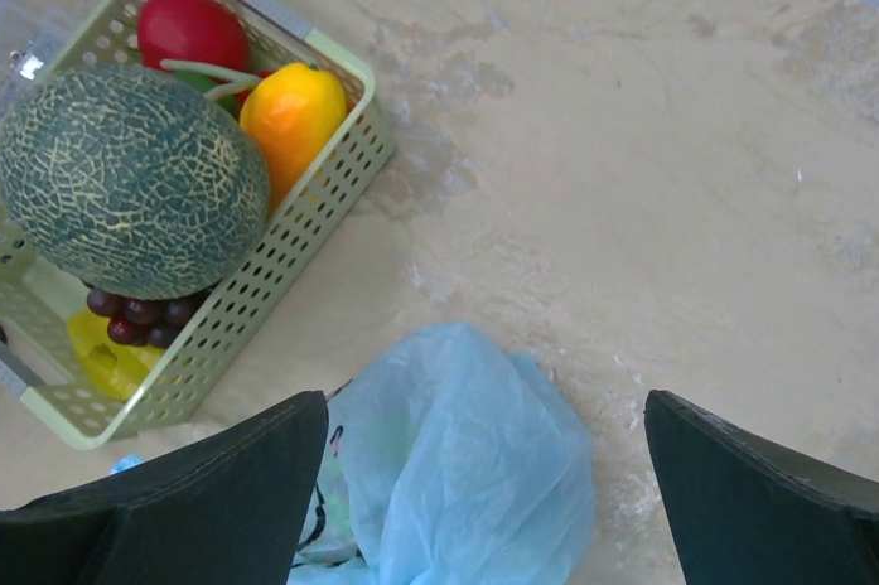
1. Please say distance from gripper finger tip until the netted melon at (131,180). Give it in cm. Reply in plain English.
The distance from the fingertips to the netted melon at (131,180) is 19.7 cm.
2. Could you estimate how far the point at (462,467) is from the fingertips of the gripper in cm? Reply in plain English.
The distance separating the point at (462,467) from the fingertips is 12.0 cm.
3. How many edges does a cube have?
A cube has 12 edges.
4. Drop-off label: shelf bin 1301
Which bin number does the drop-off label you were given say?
The label says bin 1301.
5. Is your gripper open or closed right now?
It is open.
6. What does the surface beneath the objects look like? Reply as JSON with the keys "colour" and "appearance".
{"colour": "beige", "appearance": "blotchy, with worn or stained patches"}
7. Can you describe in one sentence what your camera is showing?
A pale green perforated basket holding a netted melon, dark grapes and other colourful produce sits on a beige, blotchy surface, with a crumpled light-blue plastic bag between two dark gripper fingers.
